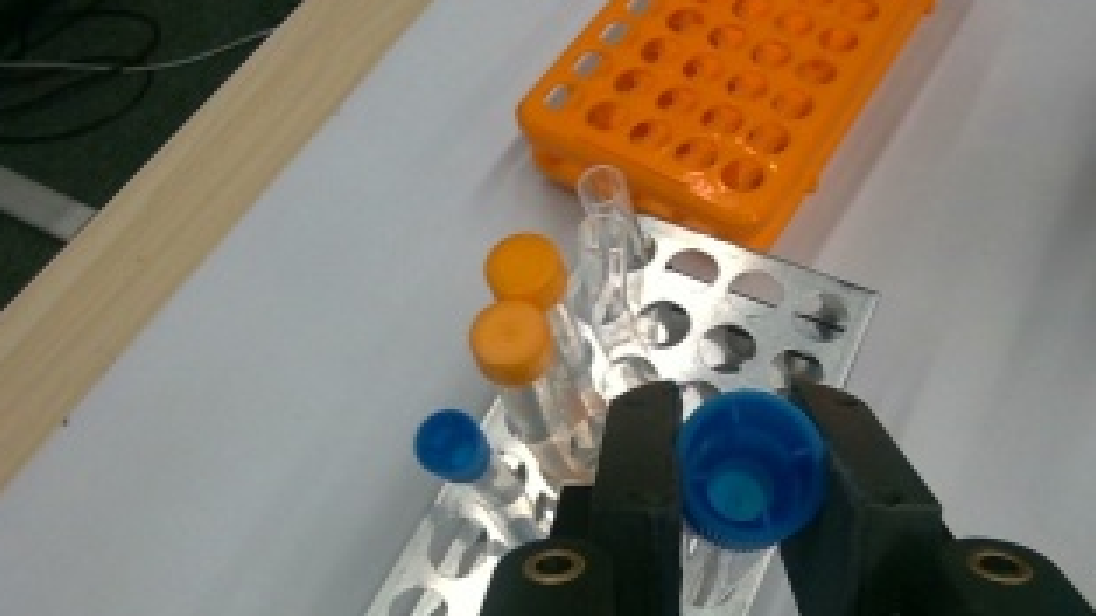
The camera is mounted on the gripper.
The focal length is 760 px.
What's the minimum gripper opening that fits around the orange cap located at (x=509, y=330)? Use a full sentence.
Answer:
The span of the orange cap located at (x=509, y=330) from edge to edge is 20 mm.
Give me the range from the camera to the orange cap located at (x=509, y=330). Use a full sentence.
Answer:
The z-distance from the camera to the orange cap located at (x=509, y=330) is 195 mm.
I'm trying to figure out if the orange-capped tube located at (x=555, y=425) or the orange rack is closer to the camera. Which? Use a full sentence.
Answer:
Of the orange-capped tube located at (x=555, y=425) and the orange rack, nearest the camera position is the orange-capped tube.
